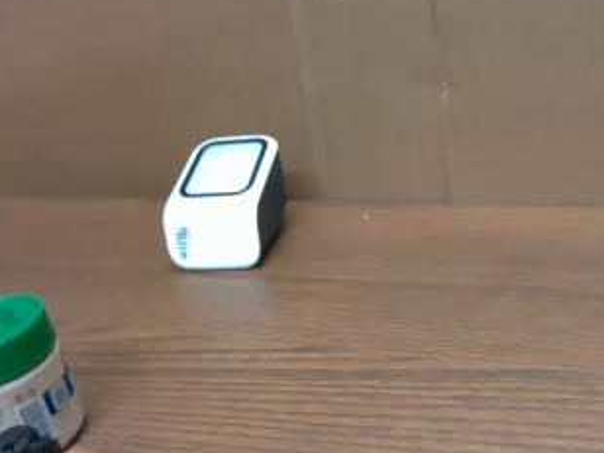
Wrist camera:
Ranking the spot at column 532, row 316 and the spot at column 520, row 126 by depth, the farther comes out as the spot at column 520, row 126.
Of the two, the spot at column 404, row 289 and the spot at column 269, row 248, the farther is the spot at column 269, row 248.
The spot at column 250, row 302 sits 529 millimeters from the camera.
The camera sees the spot at column 232, row 234 at a depth of 572 millimeters.
The spot at column 59, row 93 is at a depth of 829 millimeters.
Taking depth into account, the spot at column 532, row 316 and the spot at column 59, row 93 are 646 millimeters apart.
